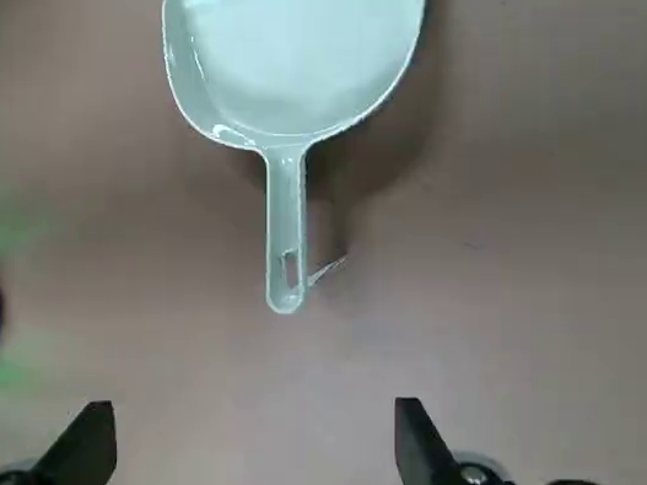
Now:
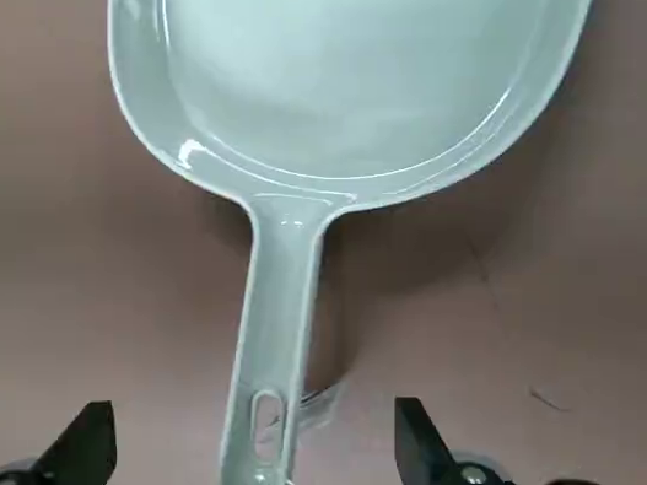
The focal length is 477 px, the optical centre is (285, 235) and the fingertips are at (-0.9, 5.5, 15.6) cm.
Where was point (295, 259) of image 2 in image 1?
[291, 178]
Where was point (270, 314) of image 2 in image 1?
[283, 212]
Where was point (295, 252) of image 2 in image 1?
[291, 174]
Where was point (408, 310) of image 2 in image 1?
[375, 206]
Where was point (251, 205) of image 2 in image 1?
[262, 152]
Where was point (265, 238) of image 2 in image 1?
[274, 170]
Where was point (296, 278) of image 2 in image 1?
[292, 184]
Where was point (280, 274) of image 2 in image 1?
[285, 189]
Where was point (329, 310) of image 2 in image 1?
[329, 216]
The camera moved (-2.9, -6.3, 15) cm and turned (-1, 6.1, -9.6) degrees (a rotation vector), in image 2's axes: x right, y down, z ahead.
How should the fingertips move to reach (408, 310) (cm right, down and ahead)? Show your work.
Same point in image 1: (375, 206)
Lens distortion: small
Without the rotation = (375, 206) rotated by (1, -6.1, 9.6) degrees = (328, 209)
Disparity in y = 209 − 310 = -101 px
Pixels from centre = 209 − 235 = -26 px
Depth = (focal length × move down − pixels from centre × move ahead) / disparity = (477 × (-6.3) − (-26) × 15) / (-101) = (-3005.1 − (-390)) / (-101) = -2615.1 / (-101) = 25.9 cm
Right of the camera = (x − centre x) × depth / focal length = (408 − 285) × 25.9 / 477 = 6.7 cm
Down from the camera = (y − centre y) × depth / focal length = (310 − 235) × 25.9 / 477 = 4.1 cm
Offset = (right, down, depth) − fingertips = (6.7, 4.1, 25.9) − (-0.9, 5.5, 15.6) = (7.6, -1.4, 10.3) cm
If I closed now, would that point be between the fingertips? no
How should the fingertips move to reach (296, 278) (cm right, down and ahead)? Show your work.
Same point in image 1: (292, 184)
Lens distortion: small
Without the rotation = (292, 184) rotated by (1, -6.1, 9.6) degrees = (250, 173)
Disparity in y = 173 − 278 = -105 px
Pixels from centre = 173 − 235 = -62 px
Depth = (focal length × move down − pixels from centre × move ahead) / disparity = (477 × (-6.3) − (-62) × 15) / (-105) = (-3005.1 − (-930)) / (-105) = -2075.1 / (-105) = 19.8 cm
Right of the camera = (x − centre x) × depth / focal length = (296 − 285) × 19.8 / 477 = 0.5 cm
Down from the camera = (y − centre y) × depth / focal length = (278 − 235) × 19.8 / 477 = 1.8 cm
Offset = (right, down, depth) − fingertips = (0.5, 1.8, 19.8) − (-0.9, 5.5, 15.6) = (1.4, -3.7, 4.2) cm
If I closed now, would that point be between the fingertips? no
